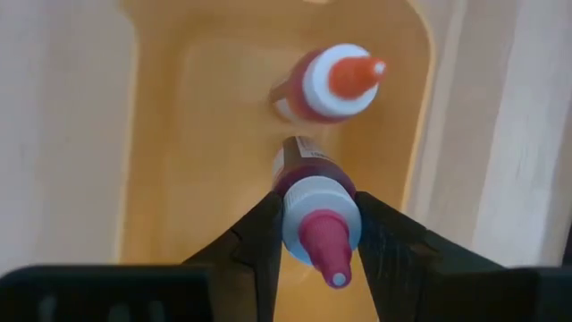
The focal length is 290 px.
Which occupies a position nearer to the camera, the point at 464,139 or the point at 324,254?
the point at 324,254

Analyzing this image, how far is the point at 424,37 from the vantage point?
161 millimetres

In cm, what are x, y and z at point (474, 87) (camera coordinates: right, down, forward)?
(14.6, -5.7, 22.0)

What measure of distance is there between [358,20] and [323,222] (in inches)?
5.08

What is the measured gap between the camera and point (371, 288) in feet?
0.281

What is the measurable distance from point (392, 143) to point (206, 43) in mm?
129

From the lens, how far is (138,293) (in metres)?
0.035

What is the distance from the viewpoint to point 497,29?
0.217 metres

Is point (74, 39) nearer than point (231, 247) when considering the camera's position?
No

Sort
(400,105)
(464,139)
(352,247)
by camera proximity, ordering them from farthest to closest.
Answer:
(464,139), (400,105), (352,247)

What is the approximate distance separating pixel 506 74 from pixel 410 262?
236mm

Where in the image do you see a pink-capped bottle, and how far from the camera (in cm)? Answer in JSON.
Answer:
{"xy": [318, 215], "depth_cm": 8.5}

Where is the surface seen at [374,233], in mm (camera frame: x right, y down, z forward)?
(25, 20, 81)

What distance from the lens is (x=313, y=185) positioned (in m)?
0.091

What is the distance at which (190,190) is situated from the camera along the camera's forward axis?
193mm

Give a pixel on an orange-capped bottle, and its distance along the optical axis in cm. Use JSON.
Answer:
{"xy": [332, 82], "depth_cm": 10.3}

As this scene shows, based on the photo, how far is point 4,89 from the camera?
168 millimetres

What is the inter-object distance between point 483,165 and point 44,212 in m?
0.319

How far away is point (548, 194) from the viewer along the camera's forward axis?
0.809ft
